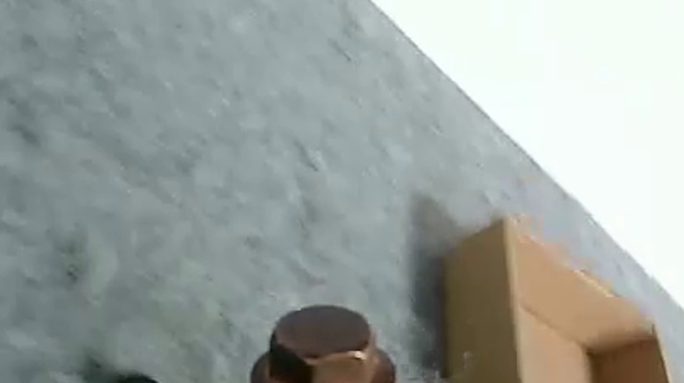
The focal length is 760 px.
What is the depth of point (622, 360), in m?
0.442
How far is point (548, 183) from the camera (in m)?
0.555
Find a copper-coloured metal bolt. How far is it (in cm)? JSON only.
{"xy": [325, 373], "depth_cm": 10.7}
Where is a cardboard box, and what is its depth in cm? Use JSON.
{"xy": [558, 377], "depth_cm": 42.5}
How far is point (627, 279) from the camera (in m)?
0.590
